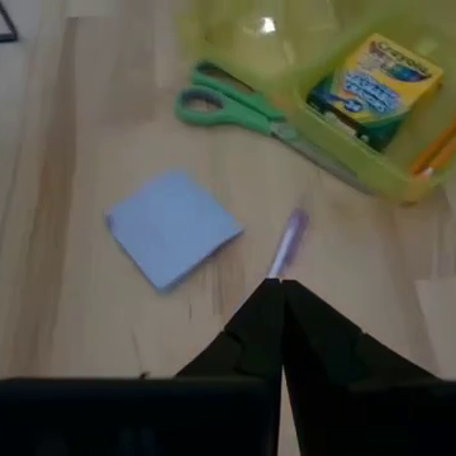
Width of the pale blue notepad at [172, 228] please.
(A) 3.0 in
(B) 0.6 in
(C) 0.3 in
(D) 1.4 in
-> A
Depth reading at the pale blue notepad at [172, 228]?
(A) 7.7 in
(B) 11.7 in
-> B
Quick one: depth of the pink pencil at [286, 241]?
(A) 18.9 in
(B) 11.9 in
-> B
